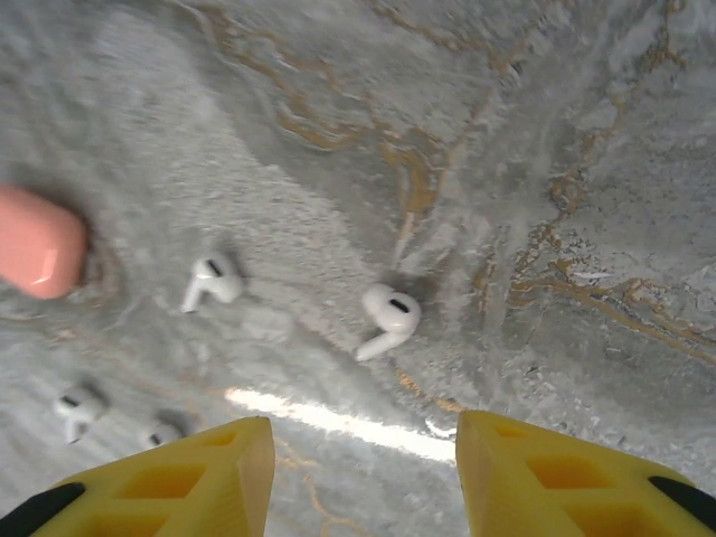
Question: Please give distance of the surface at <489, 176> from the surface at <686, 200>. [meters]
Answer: Roughly 0.059 meters.

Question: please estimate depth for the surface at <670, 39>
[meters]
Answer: 0.127 meters from the camera.

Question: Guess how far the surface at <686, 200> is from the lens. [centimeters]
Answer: Close to 13.2 centimeters.

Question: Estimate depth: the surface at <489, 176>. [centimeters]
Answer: Around 14.9 centimeters.

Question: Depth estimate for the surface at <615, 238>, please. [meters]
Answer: 0.139 meters or so.

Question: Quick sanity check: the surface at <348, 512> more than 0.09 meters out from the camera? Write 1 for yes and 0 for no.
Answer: 1

